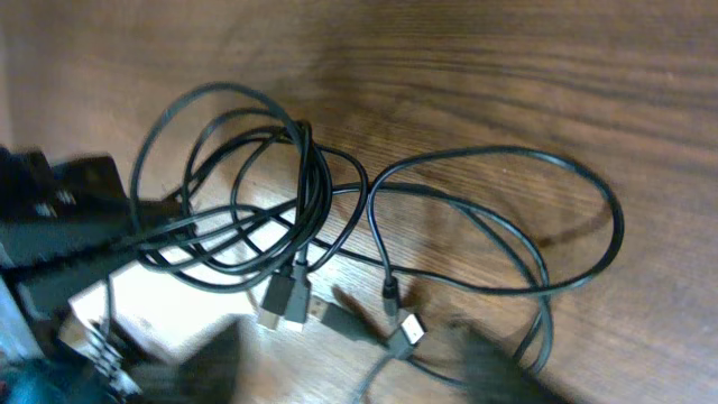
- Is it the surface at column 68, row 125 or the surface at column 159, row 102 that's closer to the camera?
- the surface at column 159, row 102
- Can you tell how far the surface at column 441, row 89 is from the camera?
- ~17.8 cm
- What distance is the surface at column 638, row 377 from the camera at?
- ~14.6 cm
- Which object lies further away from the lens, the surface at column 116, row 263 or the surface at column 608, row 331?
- the surface at column 116, row 263
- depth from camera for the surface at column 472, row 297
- ~18.3 cm
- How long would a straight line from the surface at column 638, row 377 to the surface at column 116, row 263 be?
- ~24.2 cm
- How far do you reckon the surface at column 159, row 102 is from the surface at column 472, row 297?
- ~31.6 cm
